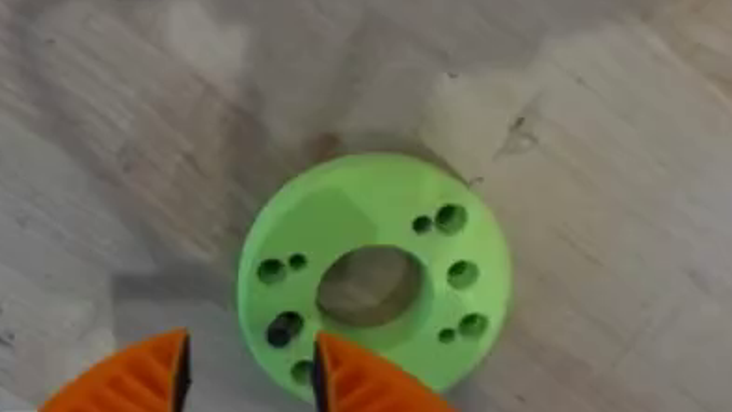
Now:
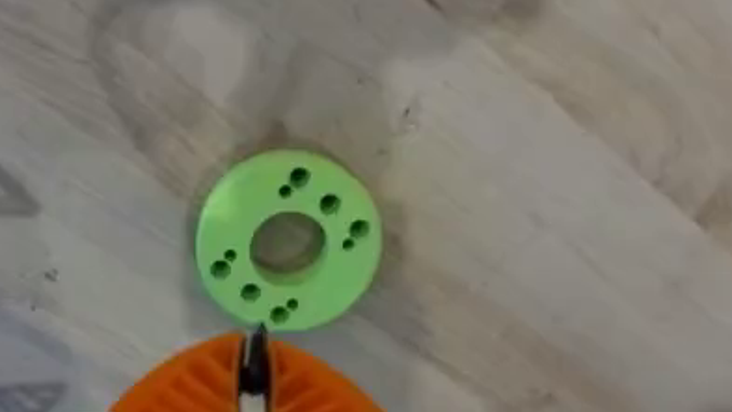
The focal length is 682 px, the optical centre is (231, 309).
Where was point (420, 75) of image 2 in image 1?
[544, 67]
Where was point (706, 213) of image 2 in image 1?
out of view
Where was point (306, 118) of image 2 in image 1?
[371, 128]
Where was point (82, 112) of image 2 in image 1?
[46, 115]
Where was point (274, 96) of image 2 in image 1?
[326, 95]
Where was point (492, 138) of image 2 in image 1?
[644, 162]
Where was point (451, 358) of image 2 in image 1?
out of view
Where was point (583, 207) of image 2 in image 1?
out of view
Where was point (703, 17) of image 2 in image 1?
out of view
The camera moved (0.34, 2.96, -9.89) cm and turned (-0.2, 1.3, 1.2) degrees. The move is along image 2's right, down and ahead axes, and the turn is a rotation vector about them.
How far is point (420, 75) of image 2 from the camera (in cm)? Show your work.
Match in image 1: (544, 67)
Lens distortion: small
Without the rotation = (544, 67) rotated by (0.2, -1.3, -1.2) degrees = (521, 60)
Disparity in x = 521 - 420 = 101 px
Pixels from centre = 521 - 231 = 290 px
Depth = (focal length × move right - pixels from centre × move ahead) / disparity = (682 × 0.34 - 290 × (-9.89)) / 101 = (231.88 - (-2868.1)) / 101 = 3099.98 / 101 = 30.7 cm
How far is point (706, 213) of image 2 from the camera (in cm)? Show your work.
Match in image 1: out of view, so can't triangulate
Depth by eye ≈ 33.5 cm
